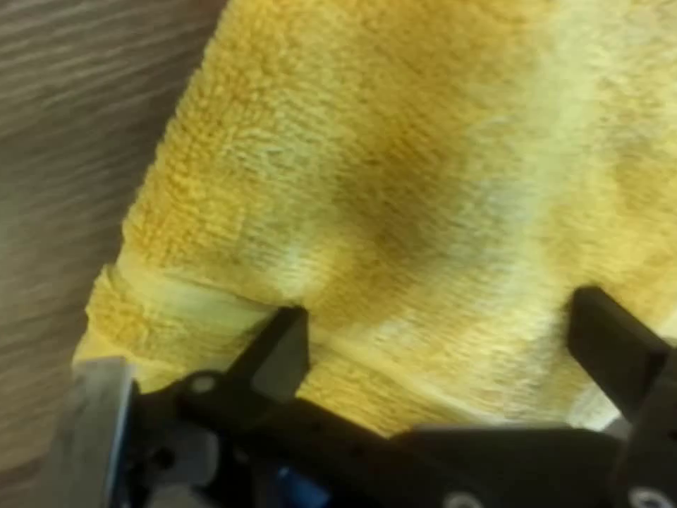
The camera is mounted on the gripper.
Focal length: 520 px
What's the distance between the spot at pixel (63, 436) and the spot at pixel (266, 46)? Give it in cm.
8.8 centimetres.
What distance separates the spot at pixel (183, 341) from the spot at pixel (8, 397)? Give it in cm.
6.0 centimetres.
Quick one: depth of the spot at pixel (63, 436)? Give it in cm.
9.0 centimetres.
